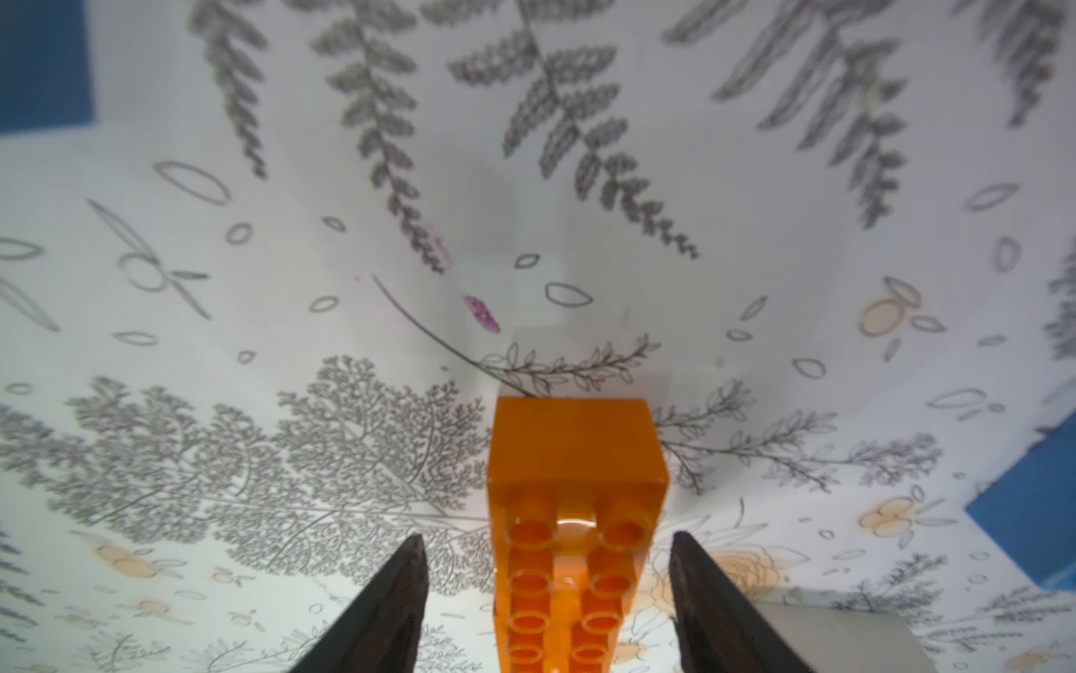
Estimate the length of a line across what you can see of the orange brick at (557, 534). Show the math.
Actual size ~ 3.0 cm
Opposite edges: (490, 534), (654, 534)
Size in pixels = 654 - 490 = 164 px
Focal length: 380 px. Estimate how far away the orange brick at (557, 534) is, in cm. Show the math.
Depth = focal length * actual size / size in pixels = 380 * 3.0 / 164 = 7.0 cm
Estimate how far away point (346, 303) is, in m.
0.067
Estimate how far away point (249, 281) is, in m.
0.065
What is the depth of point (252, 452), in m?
0.087
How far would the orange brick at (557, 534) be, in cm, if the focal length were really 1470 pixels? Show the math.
Depth = focal length * actual size / size in pixels = 1470 * 3.0 / 164 = 26.9 cm
